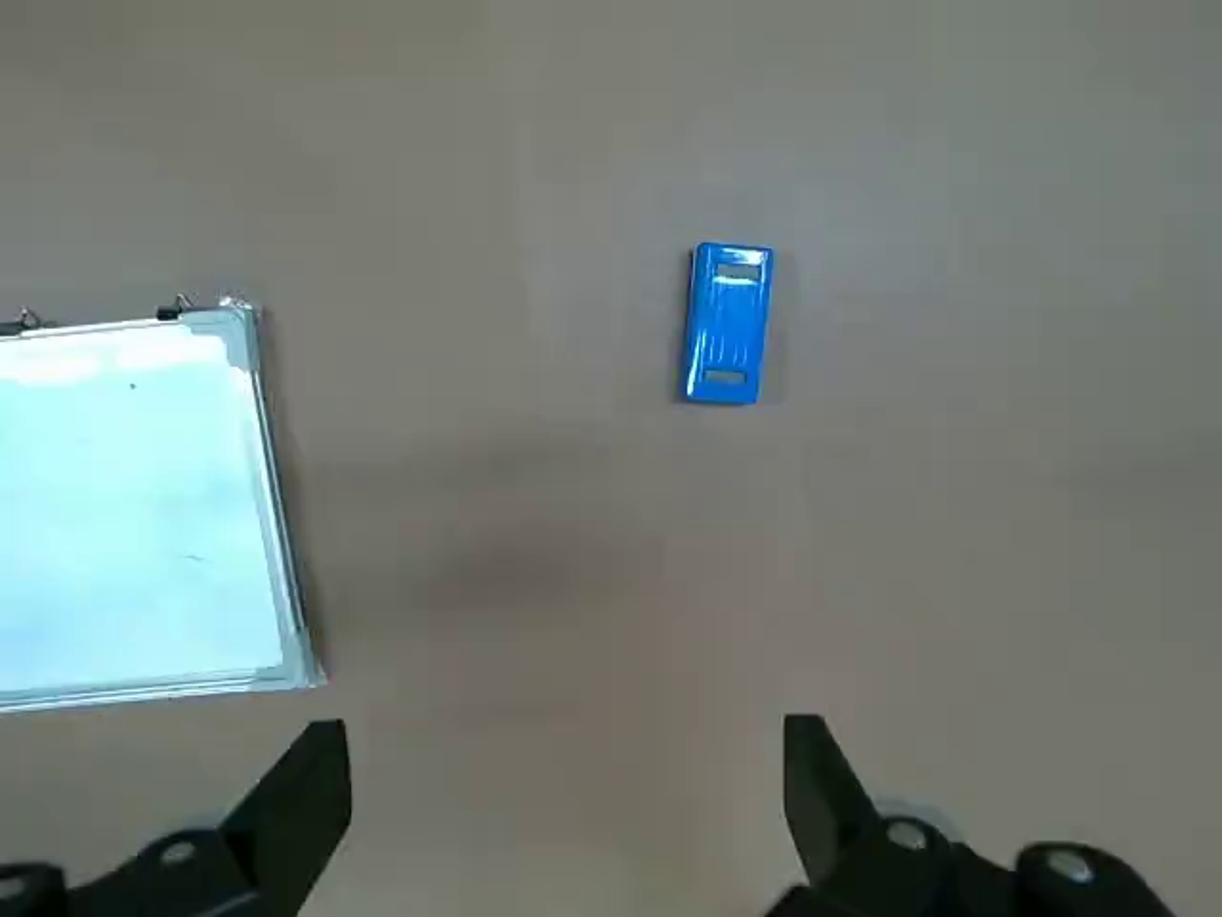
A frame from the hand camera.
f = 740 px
Looking through the camera, the blue eraser seen at (732, 276) is about 0.51 m away.
Physically, the blue eraser seen at (732, 276) is about 0.11 m in length.
In reality, the blue eraser seen at (732, 276) is 0.05 m wide.
